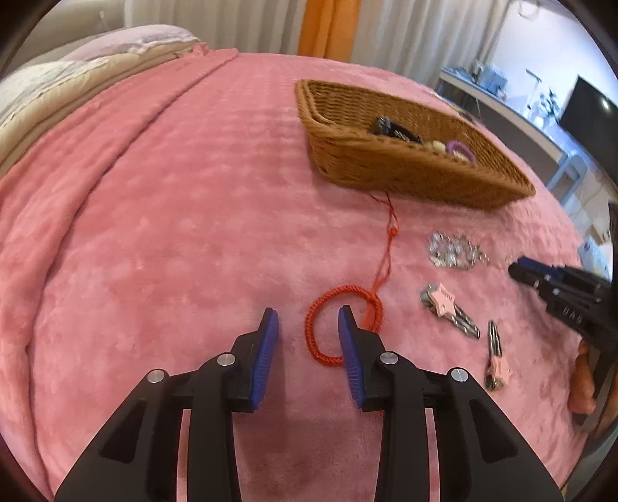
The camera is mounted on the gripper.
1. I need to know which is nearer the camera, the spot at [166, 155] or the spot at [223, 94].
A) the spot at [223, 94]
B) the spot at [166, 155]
B) the spot at [166, 155]
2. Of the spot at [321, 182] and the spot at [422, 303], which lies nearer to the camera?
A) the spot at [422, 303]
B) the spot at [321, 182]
A) the spot at [422, 303]
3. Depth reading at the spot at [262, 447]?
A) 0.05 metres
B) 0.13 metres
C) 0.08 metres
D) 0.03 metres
C) 0.08 metres
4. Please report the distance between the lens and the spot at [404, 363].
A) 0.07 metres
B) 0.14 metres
A) 0.07 metres
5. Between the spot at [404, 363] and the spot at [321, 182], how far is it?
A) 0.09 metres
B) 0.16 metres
B) 0.16 metres
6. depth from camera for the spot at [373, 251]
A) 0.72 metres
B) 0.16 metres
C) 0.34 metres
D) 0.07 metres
B) 0.16 metres
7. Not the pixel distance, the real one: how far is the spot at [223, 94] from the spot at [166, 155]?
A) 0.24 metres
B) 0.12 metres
A) 0.24 metres
